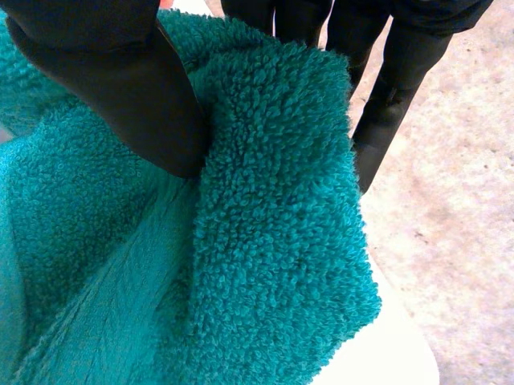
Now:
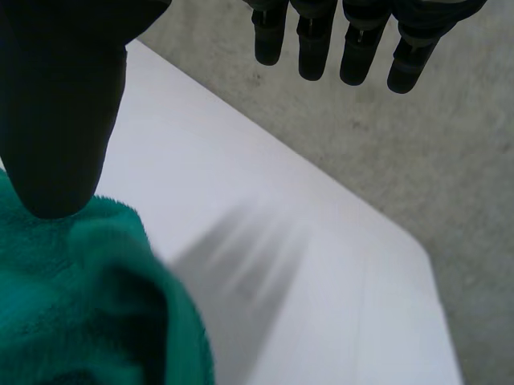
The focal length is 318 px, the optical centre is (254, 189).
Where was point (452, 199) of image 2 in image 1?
[483, 338]
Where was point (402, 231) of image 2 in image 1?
[423, 342]
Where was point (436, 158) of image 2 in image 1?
[482, 296]
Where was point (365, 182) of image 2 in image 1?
[407, 285]
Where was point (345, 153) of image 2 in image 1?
[399, 253]
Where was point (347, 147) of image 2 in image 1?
[402, 249]
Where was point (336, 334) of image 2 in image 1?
out of view
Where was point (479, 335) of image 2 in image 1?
out of view
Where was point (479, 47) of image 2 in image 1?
out of view
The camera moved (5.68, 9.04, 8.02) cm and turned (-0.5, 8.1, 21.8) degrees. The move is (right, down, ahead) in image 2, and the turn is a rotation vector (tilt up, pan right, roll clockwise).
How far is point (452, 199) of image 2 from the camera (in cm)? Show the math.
Match in image 1: (483, 338)
Lens distortion: small
Corrected for the turn = (483, 338) rotated by (0.5, -8.1, -21.8) degrees = (454, 243)
Shift in y = 243 − 199 = 44 px
Pixels from centre = 243 − 189 = 54 px
Depth = (focal length × move down − pixels from centre × move ahead) / shift = (318 × 9.04 − 54 × 8.02) / 44 = (2874.72 − 433.08) / 44 = 2441.64 / 44 = 55.5 cm
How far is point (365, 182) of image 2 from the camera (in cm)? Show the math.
Match in image 1: (407, 285)
Lens distortion: small
Corrected for the turn = (407, 285) rotated by (0.5, -8.1, -21.8) degrees = (378, 225)
Shift in y = 225 − 182 = 43 px
Pixels from centre = 225 − 189 = 36 px
Depth = (focal length × move down − pixels from centre × move ahead) / shift = (318 × 9.04 − 36 × 8.02) / 43 = (2874.72 − 288.72) / 43 = 2586 / 43 = 60.1 cm
